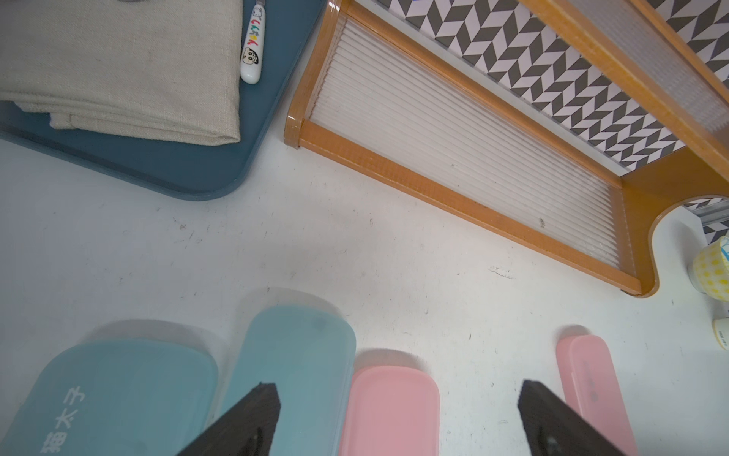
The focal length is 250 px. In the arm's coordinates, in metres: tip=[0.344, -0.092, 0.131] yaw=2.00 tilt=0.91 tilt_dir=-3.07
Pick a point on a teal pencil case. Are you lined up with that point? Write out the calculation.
Teal pencil case: at (299, 355)
Spot straight below the gripper: (325, 368)
Gap right in the picture ≈ -0.019 m
Gap up in the picture ≈ 0.009 m
Picture right, in the arm's axes = (cos(yaw), sin(yaw)) = (cos(2.00), sin(2.00)) = (-0.416, 0.909)
Picture up, in the arm's axes = (-sin(yaw), cos(yaw)) = (-0.909, -0.416)
Move = gap right * picture right + gap up * picture up = -0.019 * (-0.416, 0.909) + 0.009 * (-0.909, -0.416) = (0.000, -0.021) m
Target = tip + move = (0.344, -0.092) + (0.000, -0.021) = (0.344, -0.113) m
Length of the move = sqrt(0.000^2 + (-0.021)^2) = 0.021 m
Lined up (within 0.02 m)? 0.021 >= 0.02, so no
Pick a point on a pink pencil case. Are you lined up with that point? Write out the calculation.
Pink pencil case: at (395, 410)
Spot straight below the gripper: (325, 368)
Gap right in the picture ≈ 0.059 m
Gap up in the picture ≈ -0.030 m
Picture right, in the arm's axes = (cos(yaw), sin(yaw)) = (cos(2.00), sin(2.00)) = (-0.416, 0.909)
Picture up, in the arm's axes = (-sin(yaw), cos(yaw)) = (-0.909, -0.416)
Move = gap right * picture right + gap up * picture up = 0.059 * (-0.416, 0.909) + (-0.030) * (-0.909, -0.416) = (0.003, 0.066) m
Target = tip + move = (0.344, -0.092) + (0.003, 0.066) = (0.347, -0.026) m
Length of the move = sqrt(0.003^2 + 0.066^2) = 0.066 m
Lined up (within 0.02 m)? 0.066 >= 0.02, so no
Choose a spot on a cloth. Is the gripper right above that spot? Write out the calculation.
Cloth: at (119, 71)
Spot straight below the gripper: (325, 368)
Gap right in the picture ≈ -0.163 m
Gap up in the picture ≈ 0.185 m
Picture right, in the arm's axes = (cos(yaw), sin(yaw)) = (cos(2.00), sin(2.00)) = (-0.416, 0.909)
Picture up, in the arm's axes = (-sin(yaw), cos(yaw)) = (-0.909, -0.416)
Move = gap right * picture right + gap up * picture up = -0.163 * (-0.416, 0.909) + 0.185 * (-0.909, -0.416) = (-0.100, -0.225) m
Target = tip + move = (0.344, -0.092) + (-0.100, -0.225) = (0.244, -0.317) m
Length of the move = sqrt((-0.100)^2 + (-0.225)^2) = 0.246 m
Lined up (within 0.02 m)? 0.246 >= 0.02, so no
